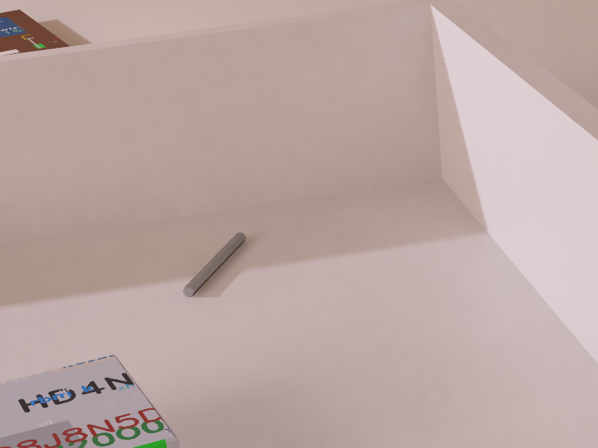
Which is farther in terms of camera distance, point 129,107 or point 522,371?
point 129,107

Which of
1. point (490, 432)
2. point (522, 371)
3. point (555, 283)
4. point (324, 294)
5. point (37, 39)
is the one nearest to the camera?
point (490, 432)

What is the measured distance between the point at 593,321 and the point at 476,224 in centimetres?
12.5

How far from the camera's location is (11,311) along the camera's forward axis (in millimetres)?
555

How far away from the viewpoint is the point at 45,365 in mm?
510

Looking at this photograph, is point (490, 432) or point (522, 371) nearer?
point (490, 432)

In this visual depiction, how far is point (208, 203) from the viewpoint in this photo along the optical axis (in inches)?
24.84

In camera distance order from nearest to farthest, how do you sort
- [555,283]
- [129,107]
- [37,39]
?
[555,283] < [129,107] < [37,39]

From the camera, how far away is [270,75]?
0.62 m

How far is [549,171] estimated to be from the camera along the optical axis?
49.3 centimetres

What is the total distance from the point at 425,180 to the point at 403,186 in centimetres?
1.0

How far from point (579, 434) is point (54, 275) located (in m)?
0.23

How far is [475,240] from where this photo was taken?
577 millimetres

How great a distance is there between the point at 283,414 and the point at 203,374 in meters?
0.04

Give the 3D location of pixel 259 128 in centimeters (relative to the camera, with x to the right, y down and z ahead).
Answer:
(-1.6, -3.7, 62.4)

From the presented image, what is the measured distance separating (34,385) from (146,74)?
210mm

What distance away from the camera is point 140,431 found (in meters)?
0.40

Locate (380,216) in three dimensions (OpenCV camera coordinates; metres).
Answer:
(0.031, -0.003, 0.609)

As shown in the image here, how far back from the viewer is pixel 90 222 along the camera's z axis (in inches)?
24.61

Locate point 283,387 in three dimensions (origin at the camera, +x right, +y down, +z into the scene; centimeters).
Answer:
(-0.5, 4.9, 47.9)

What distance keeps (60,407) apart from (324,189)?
0.802 ft

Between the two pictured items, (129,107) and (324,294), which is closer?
(324,294)

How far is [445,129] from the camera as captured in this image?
24.61 inches
